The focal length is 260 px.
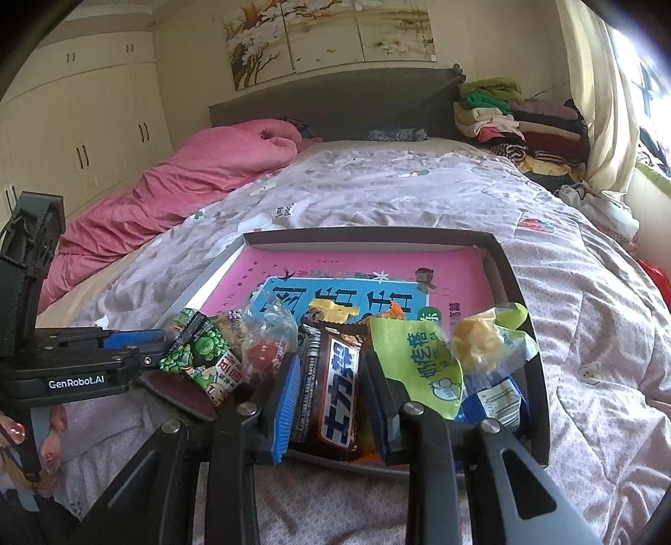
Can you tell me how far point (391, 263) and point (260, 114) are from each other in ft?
7.320

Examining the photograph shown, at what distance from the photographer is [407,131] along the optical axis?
4.607 feet

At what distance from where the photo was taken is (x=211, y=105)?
1786mm

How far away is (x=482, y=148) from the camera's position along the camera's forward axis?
1.182m

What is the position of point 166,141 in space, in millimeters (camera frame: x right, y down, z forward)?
(-1839, -1688, 2039)

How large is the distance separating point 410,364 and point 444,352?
0.063 ft

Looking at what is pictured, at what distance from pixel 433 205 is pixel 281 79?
2205mm

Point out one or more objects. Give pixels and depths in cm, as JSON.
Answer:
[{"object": "yellow snack", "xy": [478, 348], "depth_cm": 11.3}, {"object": "lime green pack", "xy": [419, 365], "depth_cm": 12.5}, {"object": "brown chocolate bar", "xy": [333, 390], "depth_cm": 12.4}, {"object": "pink duvet", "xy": [188, 184], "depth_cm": 61.5}]

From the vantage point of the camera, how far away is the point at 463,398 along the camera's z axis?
114mm

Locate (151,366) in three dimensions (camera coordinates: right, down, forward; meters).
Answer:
(-0.117, 0.047, 0.132)

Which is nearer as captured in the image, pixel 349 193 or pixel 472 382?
pixel 472 382

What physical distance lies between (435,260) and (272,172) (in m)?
0.757

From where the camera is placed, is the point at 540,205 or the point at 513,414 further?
the point at 540,205

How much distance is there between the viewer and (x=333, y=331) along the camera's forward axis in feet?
0.477

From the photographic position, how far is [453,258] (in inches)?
9.49

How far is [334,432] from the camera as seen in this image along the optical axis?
0.365 feet

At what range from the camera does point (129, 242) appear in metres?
0.535

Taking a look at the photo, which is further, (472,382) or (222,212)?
(222,212)
